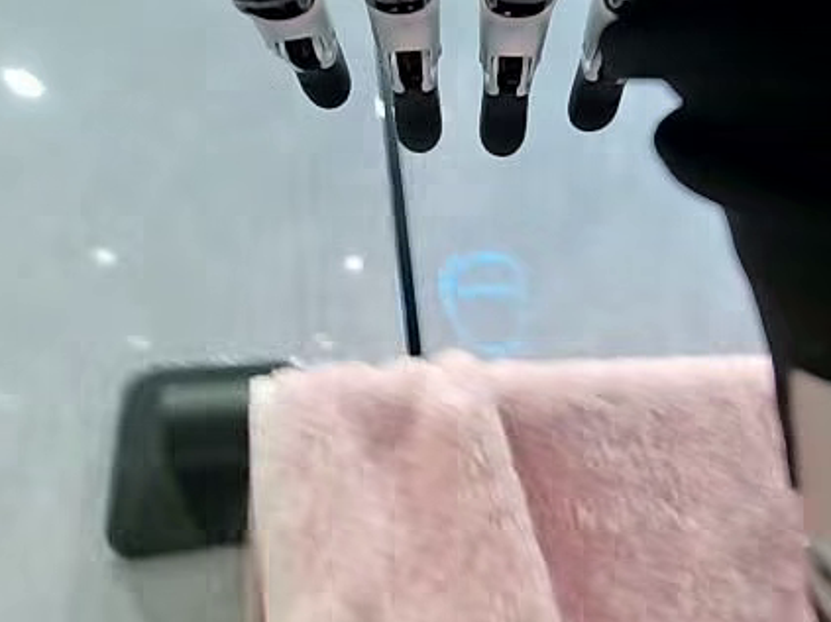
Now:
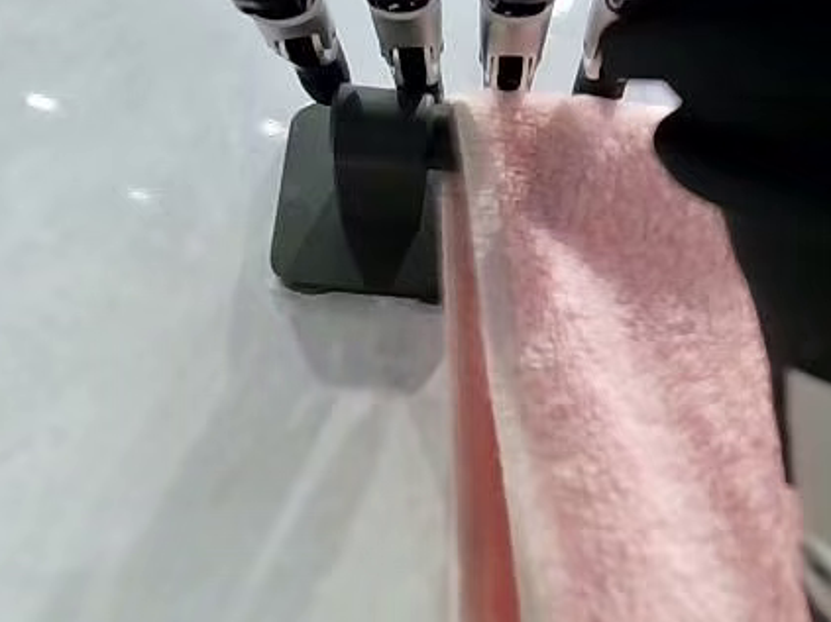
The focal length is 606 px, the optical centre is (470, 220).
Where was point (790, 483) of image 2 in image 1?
on the gripper
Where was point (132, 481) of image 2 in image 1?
out of view
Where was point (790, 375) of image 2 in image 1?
on the gripper
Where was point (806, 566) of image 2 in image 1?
on the gripper
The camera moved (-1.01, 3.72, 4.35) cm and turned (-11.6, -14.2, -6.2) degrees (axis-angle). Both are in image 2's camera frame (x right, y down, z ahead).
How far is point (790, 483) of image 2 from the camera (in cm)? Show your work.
In image 1: it moves with the camera, so can't triangulate
Estimated depth: about 7.2 cm
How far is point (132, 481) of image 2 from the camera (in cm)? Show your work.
In image 1: out of view, so can't triangulate
Estimated depth: about 17.3 cm
